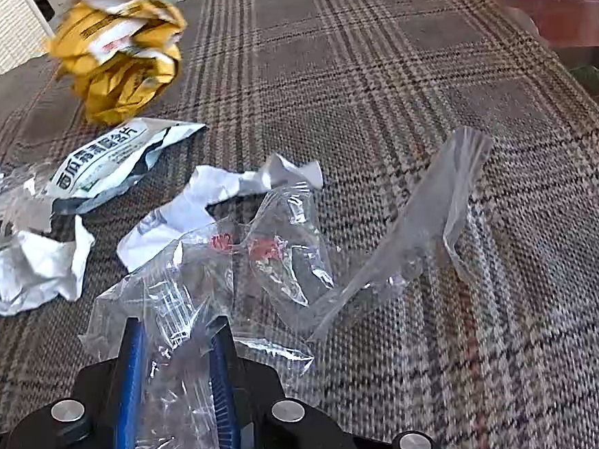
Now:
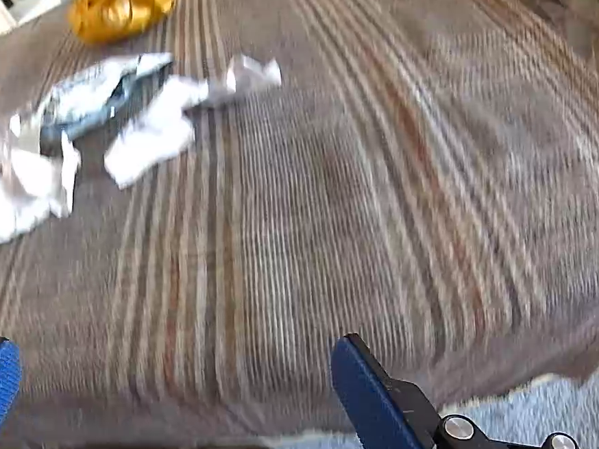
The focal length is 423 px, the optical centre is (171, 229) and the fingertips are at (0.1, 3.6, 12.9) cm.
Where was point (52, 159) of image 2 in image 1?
[62, 243]
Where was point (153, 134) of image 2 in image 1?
[173, 231]
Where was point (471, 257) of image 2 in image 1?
[492, 425]
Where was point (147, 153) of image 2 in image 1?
[164, 251]
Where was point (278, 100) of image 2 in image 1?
[315, 205]
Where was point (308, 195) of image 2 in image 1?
[331, 330]
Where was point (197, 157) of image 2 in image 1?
[217, 267]
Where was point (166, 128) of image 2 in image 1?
[187, 226]
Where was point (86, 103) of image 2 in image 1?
[105, 176]
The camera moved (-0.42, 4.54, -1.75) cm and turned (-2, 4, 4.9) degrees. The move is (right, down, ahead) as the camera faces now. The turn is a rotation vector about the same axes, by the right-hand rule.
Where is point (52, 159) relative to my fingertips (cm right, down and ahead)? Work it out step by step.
Same point in image 1: (62, 243)
Lens distortion: small
Without the rotation = (62, 243) rotated by (2, -4, -4.9) degrees = (31, 239)
Disparity in y = 239 - 159 = 80 px
Pixels from centre = 239 - 229 = 10 px
Depth = (focal length × move down - pixels from centre × move ahead) / disparity = (423 × 4.54 - 10 × (-1.75)) / 80 = (1920.42 - (-17.5)) / 80 = 1937.92 / 80 = 24.2 cm
Right of the camera ≈ -7.1 cm
Down from the camera ≈ -4.2 cm
From the fingertips = (right, down, depth) - fingertips = (-7.1, -4.2, 24.2) - (0.1, 3.6, 12.9) = (-7.2, -7.8, 11.3) cm
Would closing now pinch that exact spot? no
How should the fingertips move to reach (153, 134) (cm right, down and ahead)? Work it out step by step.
Same point in image 1: (173, 231)
Lens distortion: small
Without the rotation = (173, 231) rotated by (2, -4, -4.9) degrees = (143, 217)
Disparity in y = 217 - 134 = 83 px
Pixels from centre = 217 - 229 = -12 px
Depth = (focal length × move down - pixels from centre × move ahead) / disparity = (423 × 4.54 - (-12) × (-1.75)) / 83 = (1920.42 - 21) / 83 = 1899.42 / 83 = 22.9 cm
Right of the camera = (x - centre x) × depth / focal length = (153 - 171) × 22.9 / 423 = -1.0 cm
Down from the camera = (y - centre y) × depth / focal length = (134 - 229) × 22.9 / 423 = -5.1 cm
From the fingertips = (right, down, depth) - fingertips = (-1.0, -5.1, 22.9) - (0.1, 3.6, 12.9) = (-1.1, -8.7, 10.0) cm
Would closing now pinch that exact spot? no
